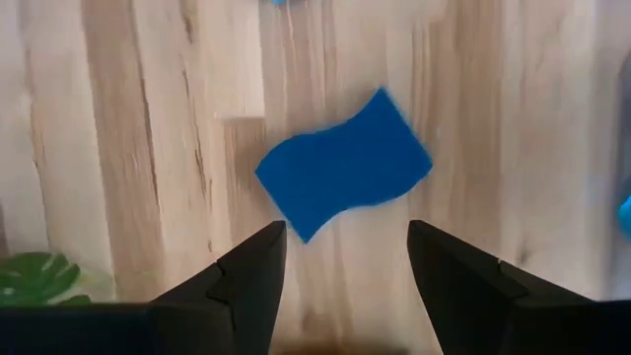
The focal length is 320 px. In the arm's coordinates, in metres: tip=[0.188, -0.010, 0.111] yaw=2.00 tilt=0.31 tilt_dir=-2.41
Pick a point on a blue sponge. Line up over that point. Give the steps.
Blue sponge: at (351, 166)
Spot straight below the gripper: (352, 195)
Error right in the image ≈ 0.000 m
Error up in the image ≈ 0.020 m
Image right, in the arm's axes = (cos(yaw), sin(yaw)) = (cos(2.00), sin(2.00)) = (-0.416, 0.909)
Image up, in the arm's axes = (-sin(yaw), cos(yaw)) = (-0.909, -0.416)
Move = error right × image right + error up × image up = 0.000 × (-0.416, 0.909) + 0.020 × (-0.909, -0.416) = (-0.018, -0.008) m
New position = tip + move = (0.188, -0.010) + (-0.018, -0.008) = (0.170, -0.018) m
Length of the move = √((-0.018)² + (-0.008)²) = 0.01970 m
Lined up already (within 0.02 m)? 0.01970 < 0.02, so yes
